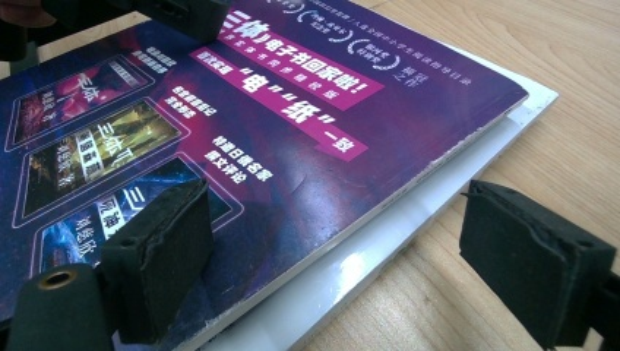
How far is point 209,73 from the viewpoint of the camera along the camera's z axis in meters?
0.158

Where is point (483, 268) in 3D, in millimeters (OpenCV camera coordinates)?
(45, 24, 81)

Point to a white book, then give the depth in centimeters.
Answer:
(410, 220), 11.6 centimeters

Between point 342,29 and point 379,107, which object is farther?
point 342,29

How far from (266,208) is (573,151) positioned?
0.470 feet

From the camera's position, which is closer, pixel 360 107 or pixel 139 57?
pixel 360 107

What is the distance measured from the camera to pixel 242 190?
0.355 feet

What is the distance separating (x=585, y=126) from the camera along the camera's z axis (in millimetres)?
153

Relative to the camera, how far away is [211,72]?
15.9 centimetres

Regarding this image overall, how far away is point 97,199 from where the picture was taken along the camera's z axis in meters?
0.101

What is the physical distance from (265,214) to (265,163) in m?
0.022

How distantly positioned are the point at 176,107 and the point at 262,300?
98 mm

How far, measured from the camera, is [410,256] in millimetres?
125

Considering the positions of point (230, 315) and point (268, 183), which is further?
point (268, 183)

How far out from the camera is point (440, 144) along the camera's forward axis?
0.387 feet

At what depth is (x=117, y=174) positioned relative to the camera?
109 mm

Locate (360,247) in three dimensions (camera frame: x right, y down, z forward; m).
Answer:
(0.018, 0.025, 0.111)
